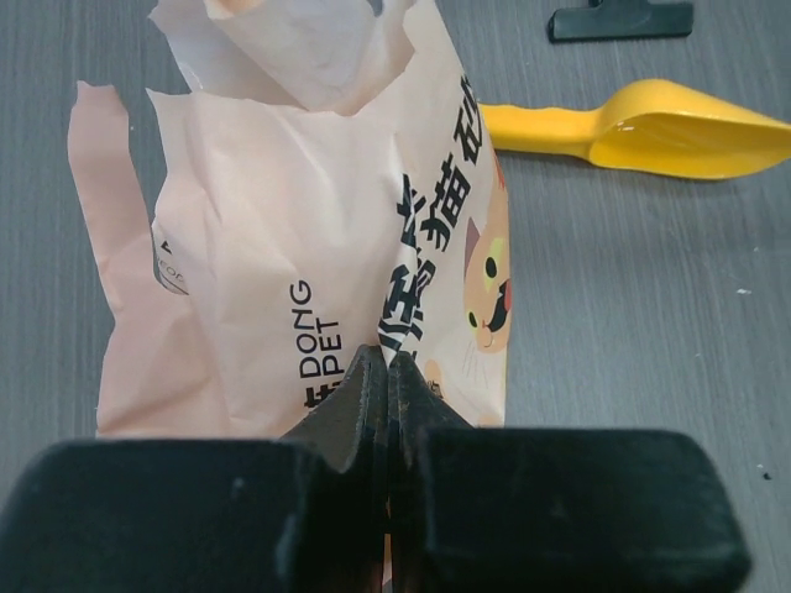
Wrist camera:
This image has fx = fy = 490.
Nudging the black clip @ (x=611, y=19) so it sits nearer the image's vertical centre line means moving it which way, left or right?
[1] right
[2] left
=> [2] left
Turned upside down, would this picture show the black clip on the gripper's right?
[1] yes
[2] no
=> [2] no
